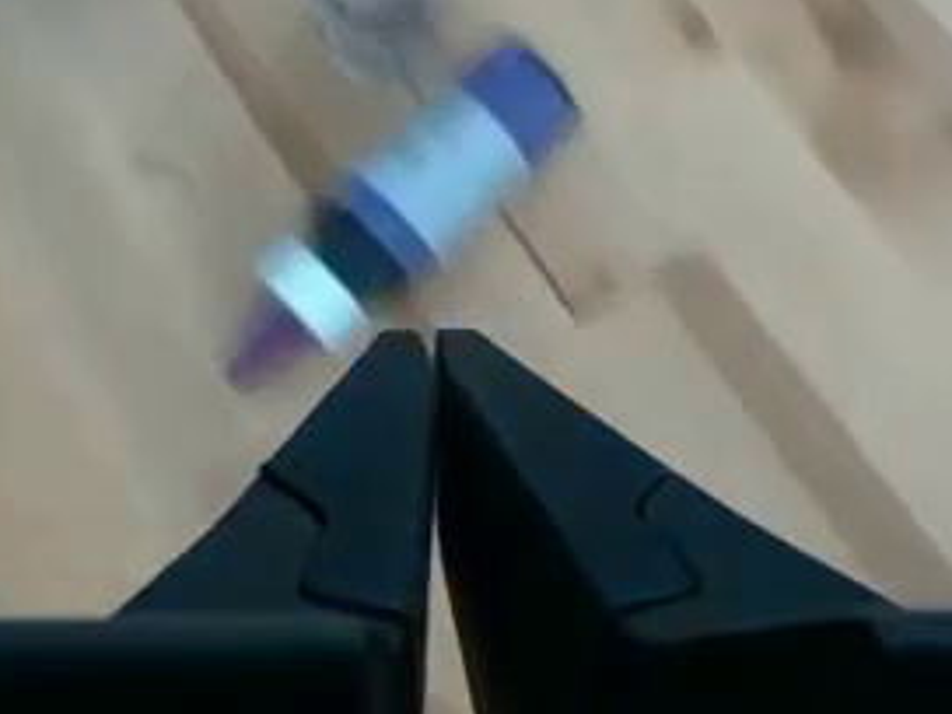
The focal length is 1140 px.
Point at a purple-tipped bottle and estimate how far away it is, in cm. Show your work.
Pixel: (425, 190)
Edges: (228, 368), (555, 72)
Size in pixels = √((555 − 228)² + (368 − 72)²) = 441 px
Physical size ≈ 11.9 cm
Depth = focal length × physical size ÷ size in pixels = 1140 × 11.9 ÷ 441 = 30.8 cm
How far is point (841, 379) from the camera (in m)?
0.31
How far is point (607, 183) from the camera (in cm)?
33.3
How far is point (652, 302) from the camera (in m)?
0.32
